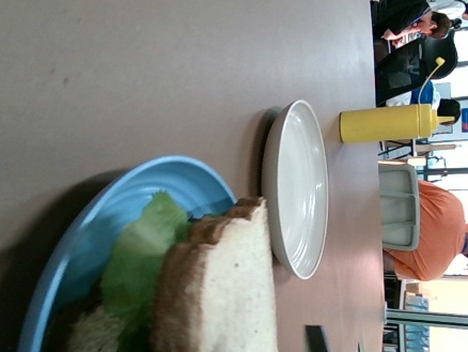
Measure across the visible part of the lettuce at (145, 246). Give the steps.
Real size: about 5.7 cm
Endpoints: (115, 315), (169, 196)
Size in pixels = sqrt((169 - 115)^2 + (315 - 196)^2) = 131 px
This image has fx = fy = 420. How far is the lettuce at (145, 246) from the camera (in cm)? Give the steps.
Distance = focal length * real size / size in pixels = 420 * 5.7 / 131 = 18.3 cm
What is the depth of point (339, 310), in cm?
76.8
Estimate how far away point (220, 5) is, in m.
0.346
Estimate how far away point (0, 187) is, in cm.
16.0
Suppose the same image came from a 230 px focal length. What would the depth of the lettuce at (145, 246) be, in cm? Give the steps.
Distance = focal length * real size / size in pixels = 230 * 5.7 / 131 = 10.0 cm
